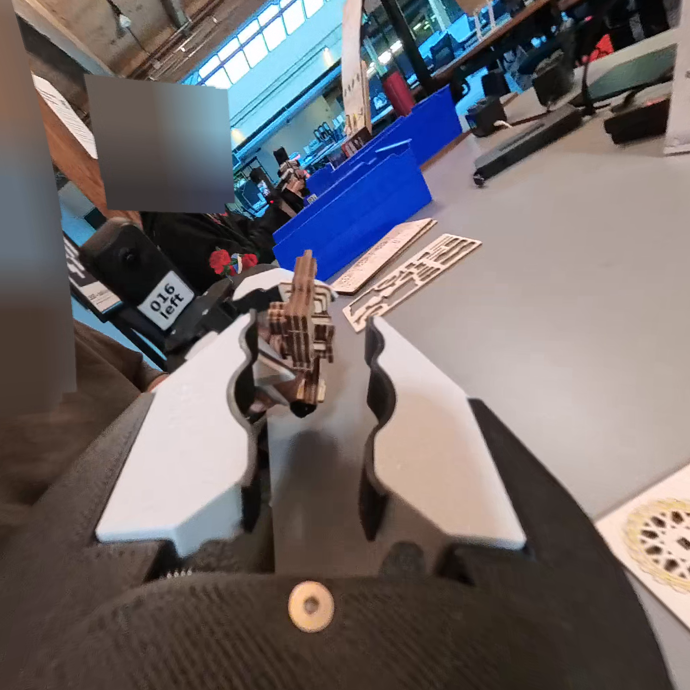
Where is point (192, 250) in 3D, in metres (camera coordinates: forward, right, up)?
(1.169, -0.500, 0.306)

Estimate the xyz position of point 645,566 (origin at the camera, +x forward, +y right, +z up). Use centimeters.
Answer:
(14.3, 10.6, -7.9)

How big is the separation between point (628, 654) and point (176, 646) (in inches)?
2.30

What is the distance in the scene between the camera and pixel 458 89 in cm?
336.8

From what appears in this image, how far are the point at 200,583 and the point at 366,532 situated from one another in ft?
0.618

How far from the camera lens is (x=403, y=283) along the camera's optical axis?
45.6cm

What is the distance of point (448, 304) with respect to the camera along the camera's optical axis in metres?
0.364

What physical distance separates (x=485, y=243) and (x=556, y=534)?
0.393 meters

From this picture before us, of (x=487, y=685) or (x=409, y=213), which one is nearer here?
(x=487, y=685)

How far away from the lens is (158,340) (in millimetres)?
858

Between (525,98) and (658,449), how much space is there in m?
0.876

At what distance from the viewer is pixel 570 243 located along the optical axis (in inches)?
12.78

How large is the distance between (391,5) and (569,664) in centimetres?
193.2

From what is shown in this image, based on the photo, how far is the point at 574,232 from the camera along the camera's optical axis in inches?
13.16

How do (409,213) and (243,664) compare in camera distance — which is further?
(409,213)

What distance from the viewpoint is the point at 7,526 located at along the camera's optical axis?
0.613 ft

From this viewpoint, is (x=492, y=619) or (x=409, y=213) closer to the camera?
(x=492, y=619)

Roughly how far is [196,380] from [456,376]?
221 millimetres

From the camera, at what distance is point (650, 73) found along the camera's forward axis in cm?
50.2

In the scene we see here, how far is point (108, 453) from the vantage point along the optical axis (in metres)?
0.072

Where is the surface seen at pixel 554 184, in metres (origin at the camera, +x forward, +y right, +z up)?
(0.425, 0.221, 0.172)
